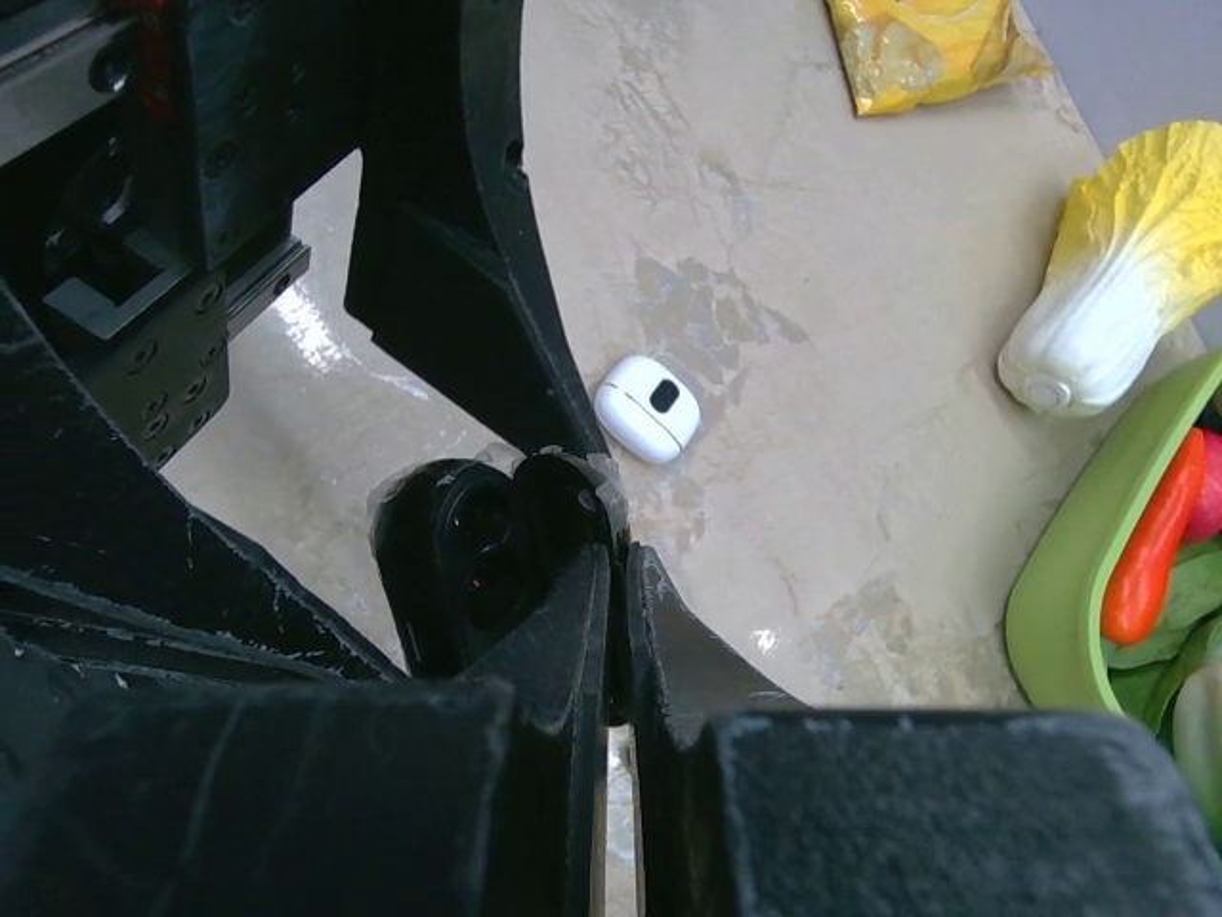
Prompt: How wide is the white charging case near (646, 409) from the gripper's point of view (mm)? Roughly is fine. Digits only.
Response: 52

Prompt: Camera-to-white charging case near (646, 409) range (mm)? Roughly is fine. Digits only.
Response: 373

